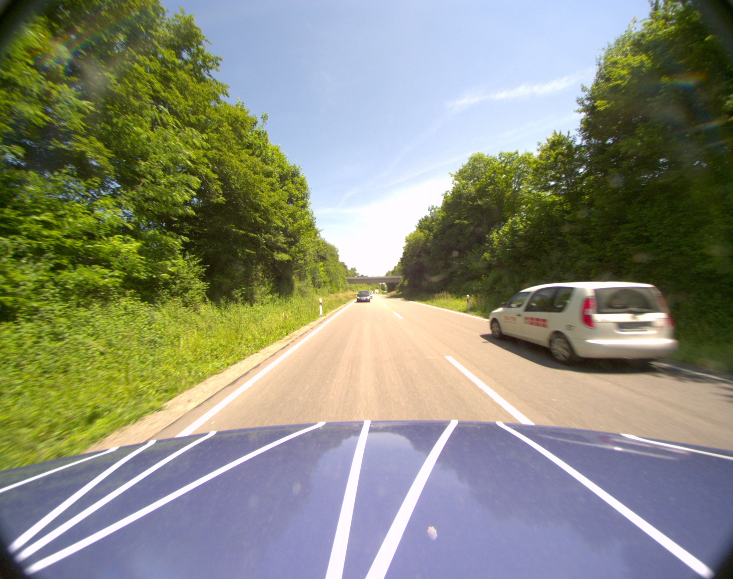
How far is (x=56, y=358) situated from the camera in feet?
15.0

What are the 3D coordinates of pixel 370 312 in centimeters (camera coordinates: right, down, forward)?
(17, 146, 1849)

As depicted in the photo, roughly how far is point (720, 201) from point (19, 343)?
18040mm

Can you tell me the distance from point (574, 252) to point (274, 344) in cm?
1646

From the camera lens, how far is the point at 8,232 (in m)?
5.72

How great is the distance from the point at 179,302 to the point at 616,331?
12.4m

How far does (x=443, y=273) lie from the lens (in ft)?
122

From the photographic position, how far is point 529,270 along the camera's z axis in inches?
644

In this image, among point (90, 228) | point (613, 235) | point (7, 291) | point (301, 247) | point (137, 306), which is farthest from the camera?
point (301, 247)

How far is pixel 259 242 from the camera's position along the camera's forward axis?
58.7 ft

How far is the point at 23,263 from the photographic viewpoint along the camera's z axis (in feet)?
18.0

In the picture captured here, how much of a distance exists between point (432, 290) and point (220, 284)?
116 ft

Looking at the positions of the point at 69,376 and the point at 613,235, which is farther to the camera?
the point at 613,235

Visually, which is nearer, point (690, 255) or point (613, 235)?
point (690, 255)

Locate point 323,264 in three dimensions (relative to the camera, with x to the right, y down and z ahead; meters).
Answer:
(-7.05, -4.41, 40.81)

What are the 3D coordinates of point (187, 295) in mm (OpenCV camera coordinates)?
(-7084, 105, 10079)

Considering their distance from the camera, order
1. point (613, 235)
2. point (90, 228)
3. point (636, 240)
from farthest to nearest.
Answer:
point (613, 235)
point (636, 240)
point (90, 228)

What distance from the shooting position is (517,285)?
60.7 ft

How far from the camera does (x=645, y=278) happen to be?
32.4 feet

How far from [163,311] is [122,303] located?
4.68 feet

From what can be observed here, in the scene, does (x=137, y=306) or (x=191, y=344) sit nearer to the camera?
(x=191, y=344)

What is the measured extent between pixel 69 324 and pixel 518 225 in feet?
71.9

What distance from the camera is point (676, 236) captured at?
882 centimetres
